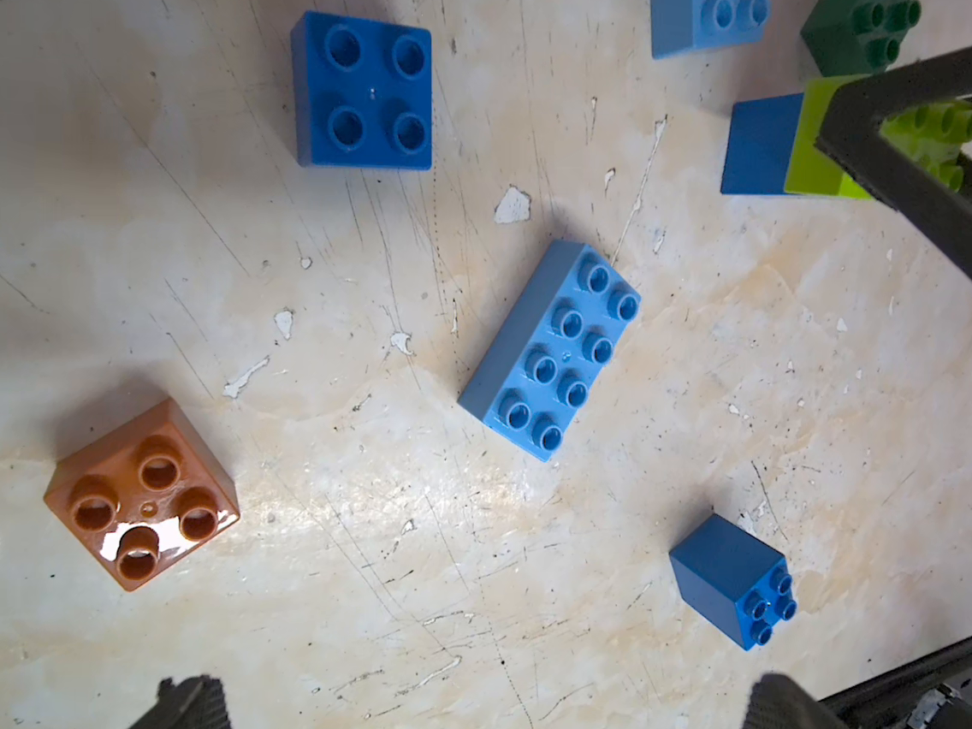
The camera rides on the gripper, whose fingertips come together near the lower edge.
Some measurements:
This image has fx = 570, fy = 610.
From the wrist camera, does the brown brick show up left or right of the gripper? left
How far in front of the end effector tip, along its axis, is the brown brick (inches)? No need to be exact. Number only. 2
